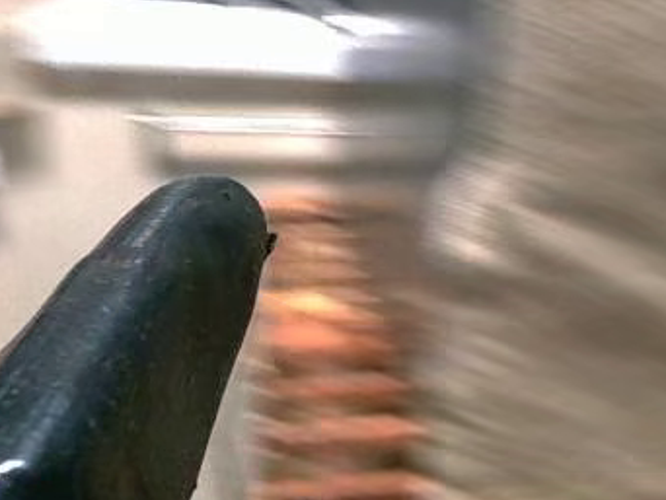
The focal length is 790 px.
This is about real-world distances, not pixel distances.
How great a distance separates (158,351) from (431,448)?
33.4 centimetres

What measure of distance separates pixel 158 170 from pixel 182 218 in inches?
29.26

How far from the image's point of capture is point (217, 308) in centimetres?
9.0

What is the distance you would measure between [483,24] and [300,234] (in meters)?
0.48

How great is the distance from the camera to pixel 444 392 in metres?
0.38

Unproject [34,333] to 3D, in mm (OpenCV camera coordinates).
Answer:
(-25, 7, 71)

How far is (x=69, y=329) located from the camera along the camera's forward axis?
7.0 cm

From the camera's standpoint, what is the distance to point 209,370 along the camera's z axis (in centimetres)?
8.8

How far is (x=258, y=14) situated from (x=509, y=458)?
0.57 m

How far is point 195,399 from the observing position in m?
0.09

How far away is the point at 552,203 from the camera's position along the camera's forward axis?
0.34 meters

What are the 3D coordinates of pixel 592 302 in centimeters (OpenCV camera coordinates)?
(11.9, 2.5, 35.6)

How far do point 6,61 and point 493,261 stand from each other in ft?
1.86

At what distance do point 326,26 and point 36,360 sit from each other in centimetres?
76.2

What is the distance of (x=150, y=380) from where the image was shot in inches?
2.86

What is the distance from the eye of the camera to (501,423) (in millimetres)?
384

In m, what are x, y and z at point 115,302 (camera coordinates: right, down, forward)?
(-0.019, 0.004, 0.073)

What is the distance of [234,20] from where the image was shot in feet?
2.64
